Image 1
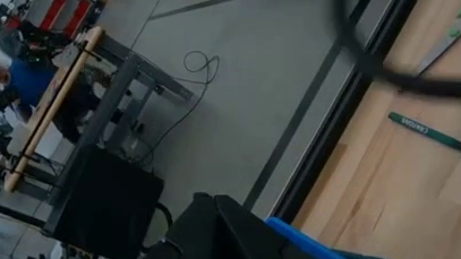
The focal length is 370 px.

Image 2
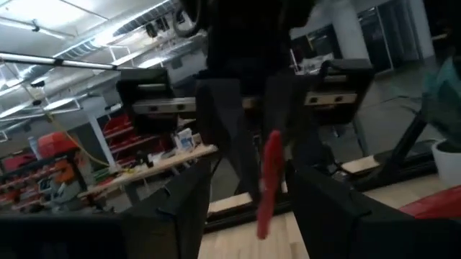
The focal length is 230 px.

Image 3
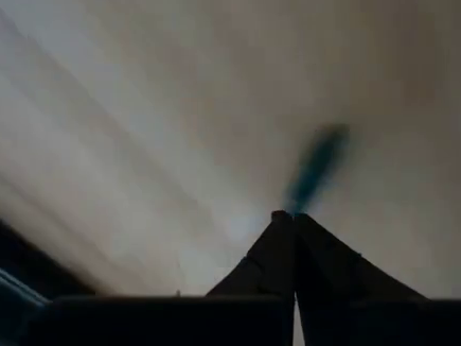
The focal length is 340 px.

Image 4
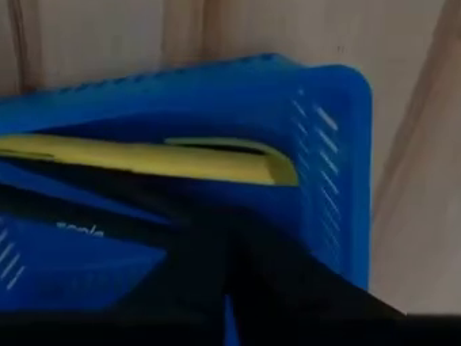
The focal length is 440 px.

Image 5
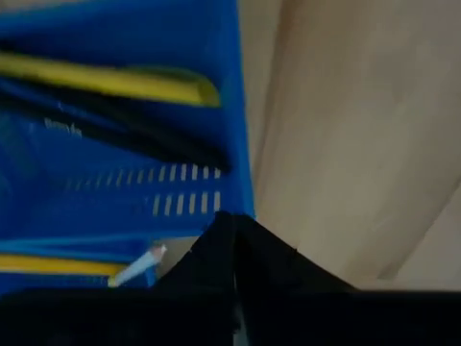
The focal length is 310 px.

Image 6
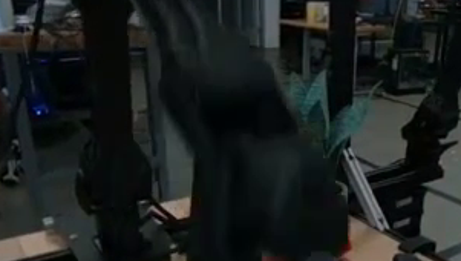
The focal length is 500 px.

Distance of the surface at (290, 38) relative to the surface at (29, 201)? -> Somewhere around 360 cm.
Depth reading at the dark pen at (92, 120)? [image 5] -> Close to 17 cm.
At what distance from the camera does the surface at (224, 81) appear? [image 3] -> Around 9 cm.
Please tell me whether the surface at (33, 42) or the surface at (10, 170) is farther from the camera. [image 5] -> That's the surface at (10, 170).
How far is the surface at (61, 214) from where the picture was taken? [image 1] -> About 190 cm from the camera.
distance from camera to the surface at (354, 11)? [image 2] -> About 438 cm.
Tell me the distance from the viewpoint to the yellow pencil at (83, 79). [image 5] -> I'd say 15 cm.
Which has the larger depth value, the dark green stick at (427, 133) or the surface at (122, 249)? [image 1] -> The surface at (122, 249) is farther.
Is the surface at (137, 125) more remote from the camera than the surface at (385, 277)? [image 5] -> No.
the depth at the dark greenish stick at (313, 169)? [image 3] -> Maybe 10 cm.
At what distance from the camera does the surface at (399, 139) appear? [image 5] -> 20 cm or so.
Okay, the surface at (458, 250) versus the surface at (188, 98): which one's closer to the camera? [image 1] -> Pretty sure it's the surface at (458, 250).
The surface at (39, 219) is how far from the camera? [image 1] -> About 247 cm from the camera.
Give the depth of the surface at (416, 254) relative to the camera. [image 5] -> 27 cm from the camera.
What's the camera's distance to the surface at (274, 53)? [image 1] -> Approximately 229 cm.
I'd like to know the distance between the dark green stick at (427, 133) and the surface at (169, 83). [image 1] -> That's roughly 255 cm.
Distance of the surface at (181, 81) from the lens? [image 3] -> 10 cm.
